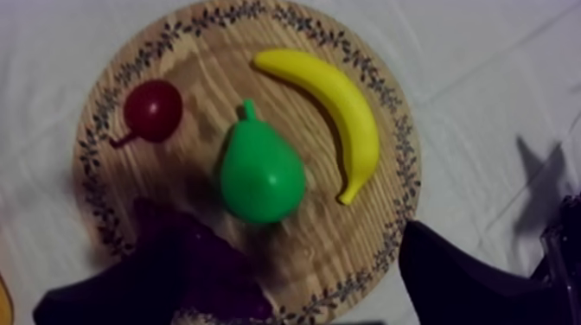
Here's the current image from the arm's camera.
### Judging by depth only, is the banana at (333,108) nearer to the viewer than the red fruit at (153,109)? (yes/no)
No.

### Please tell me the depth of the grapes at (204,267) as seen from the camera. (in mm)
235

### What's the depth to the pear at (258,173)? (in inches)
9.4

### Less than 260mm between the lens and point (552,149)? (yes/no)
No.

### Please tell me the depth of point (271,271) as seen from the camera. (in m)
0.289

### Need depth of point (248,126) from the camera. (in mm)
260

